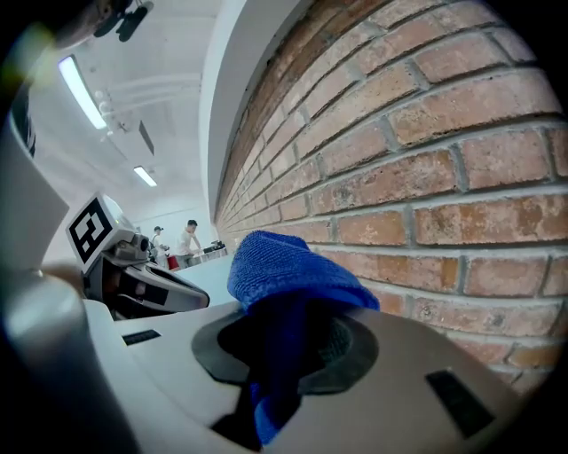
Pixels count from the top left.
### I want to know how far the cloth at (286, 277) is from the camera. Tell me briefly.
Maybe 0.066 m.

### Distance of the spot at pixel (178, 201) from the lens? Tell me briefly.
3.355 m from the camera.

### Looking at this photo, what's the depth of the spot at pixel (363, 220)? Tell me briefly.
The camera is 0.185 m from the spot at pixel (363, 220).

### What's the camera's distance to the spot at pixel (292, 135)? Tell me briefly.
I'd say 0.262 m.

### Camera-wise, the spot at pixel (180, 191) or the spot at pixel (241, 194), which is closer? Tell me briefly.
That's the spot at pixel (241, 194).

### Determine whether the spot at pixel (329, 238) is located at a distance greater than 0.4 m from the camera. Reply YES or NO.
NO

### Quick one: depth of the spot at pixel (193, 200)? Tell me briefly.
That's 3.568 m.

